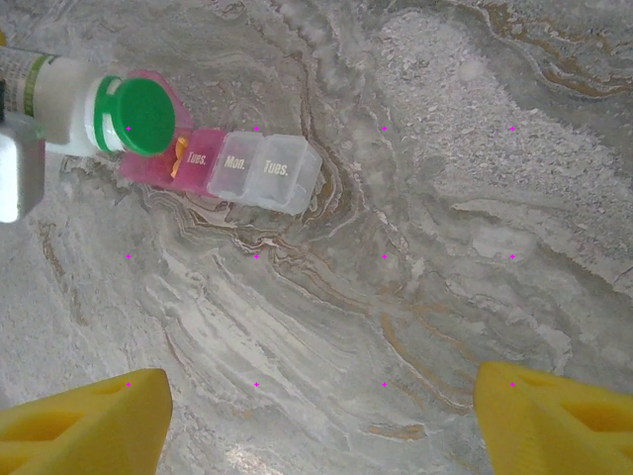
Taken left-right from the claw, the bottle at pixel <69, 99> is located 4.8 inches left.
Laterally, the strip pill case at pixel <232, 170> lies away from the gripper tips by 1.9 inches left.
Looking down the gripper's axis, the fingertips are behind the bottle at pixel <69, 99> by 5.1 inches.
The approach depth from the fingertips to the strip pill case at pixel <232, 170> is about 5.6 inches.
